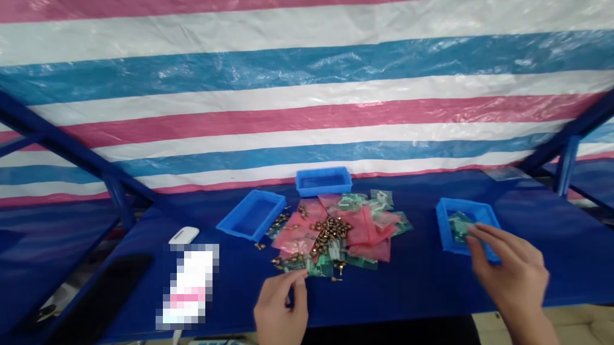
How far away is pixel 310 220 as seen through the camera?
451mm

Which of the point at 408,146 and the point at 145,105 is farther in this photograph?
the point at 408,146

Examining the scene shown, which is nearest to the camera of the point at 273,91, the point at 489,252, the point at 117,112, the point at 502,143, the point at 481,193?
the point at 489,252

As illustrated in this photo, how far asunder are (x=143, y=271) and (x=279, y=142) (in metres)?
0.46

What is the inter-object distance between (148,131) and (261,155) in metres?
0.25

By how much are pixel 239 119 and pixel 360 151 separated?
0.33 m

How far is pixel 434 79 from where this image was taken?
0.37m

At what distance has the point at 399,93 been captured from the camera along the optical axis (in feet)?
1.32

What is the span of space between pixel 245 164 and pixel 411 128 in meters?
0.45

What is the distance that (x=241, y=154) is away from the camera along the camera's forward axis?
1.694 ft

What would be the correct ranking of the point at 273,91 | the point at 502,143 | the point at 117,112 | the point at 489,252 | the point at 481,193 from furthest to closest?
the point at 481,193 → the point at 502,143 → the point at 117,112 → the point at 273,91 → the point at 489,252

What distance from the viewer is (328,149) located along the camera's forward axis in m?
0.52

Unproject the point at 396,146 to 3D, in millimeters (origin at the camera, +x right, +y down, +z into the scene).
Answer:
(241, -93, 500)

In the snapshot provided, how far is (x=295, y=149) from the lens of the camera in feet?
1.70

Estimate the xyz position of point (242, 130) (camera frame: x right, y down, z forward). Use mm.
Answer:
(-154, -134, 472)

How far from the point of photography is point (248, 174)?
0.57 meters

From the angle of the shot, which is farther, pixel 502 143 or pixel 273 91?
pixel 502 143

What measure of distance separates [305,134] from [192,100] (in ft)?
0.82

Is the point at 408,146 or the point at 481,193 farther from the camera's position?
the point at 481,193

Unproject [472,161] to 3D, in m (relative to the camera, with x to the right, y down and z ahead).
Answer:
(0.486, -0.043, 0.530)

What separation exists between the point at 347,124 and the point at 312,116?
8.9cm

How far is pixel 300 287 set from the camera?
296 millimetres

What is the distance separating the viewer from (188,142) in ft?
1.60
